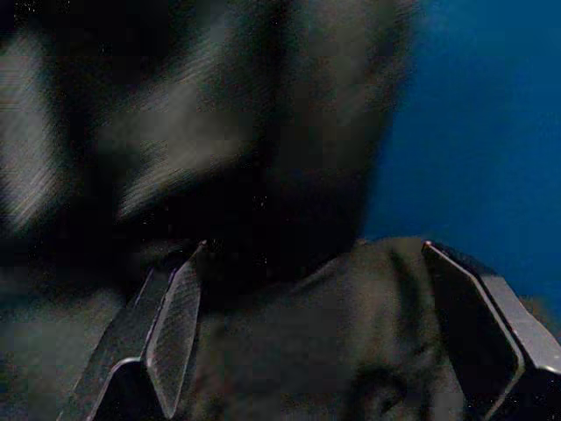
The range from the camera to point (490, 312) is 0.072 m.
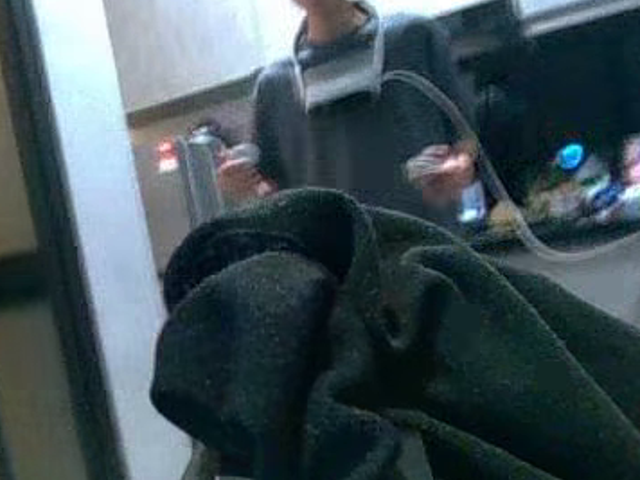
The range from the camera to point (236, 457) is 0.080 m.
